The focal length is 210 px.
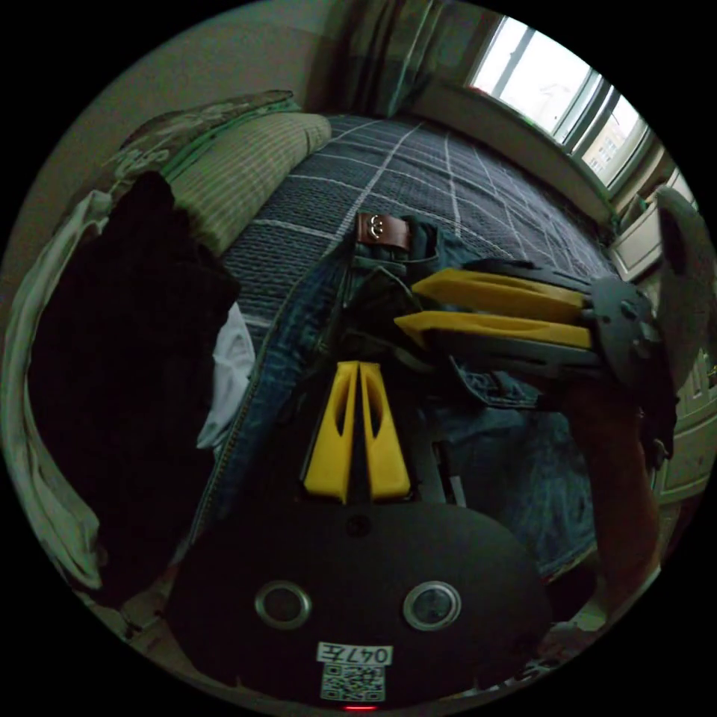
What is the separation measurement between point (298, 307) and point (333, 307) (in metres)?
0.04

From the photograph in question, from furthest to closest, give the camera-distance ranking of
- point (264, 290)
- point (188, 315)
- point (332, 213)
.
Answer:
point (332, 213)
point (264, 290)
point (188, 315)

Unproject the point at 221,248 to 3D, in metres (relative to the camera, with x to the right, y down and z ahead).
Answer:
(-0.170, -0.138, 0.197)

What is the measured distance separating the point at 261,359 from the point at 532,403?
0.28m

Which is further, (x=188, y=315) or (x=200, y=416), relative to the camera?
(x=200, y=416)

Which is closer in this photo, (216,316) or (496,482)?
(216,316)

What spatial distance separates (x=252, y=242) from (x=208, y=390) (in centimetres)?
23.5

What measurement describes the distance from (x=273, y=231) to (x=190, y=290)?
237mm

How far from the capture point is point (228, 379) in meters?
0.13

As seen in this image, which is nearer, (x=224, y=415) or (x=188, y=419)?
(x=188, y=419)

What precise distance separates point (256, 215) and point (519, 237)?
1.986ft

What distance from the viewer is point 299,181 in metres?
0.30

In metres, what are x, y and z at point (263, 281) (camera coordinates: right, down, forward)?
(-0.119, -0.099, 0.226)

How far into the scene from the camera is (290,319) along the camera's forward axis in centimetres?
18.9

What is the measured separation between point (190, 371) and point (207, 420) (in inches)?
1.58

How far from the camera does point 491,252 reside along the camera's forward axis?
336mm

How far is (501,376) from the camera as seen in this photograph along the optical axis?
0.659 feet

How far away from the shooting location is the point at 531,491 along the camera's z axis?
0.584 ft

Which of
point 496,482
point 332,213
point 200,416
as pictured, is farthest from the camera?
point 332,213

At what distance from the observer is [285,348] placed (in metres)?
0.18

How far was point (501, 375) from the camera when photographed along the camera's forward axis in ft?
0.66

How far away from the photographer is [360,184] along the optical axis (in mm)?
333

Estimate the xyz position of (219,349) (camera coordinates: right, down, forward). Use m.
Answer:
(-0.105, -0.011, 0.135)
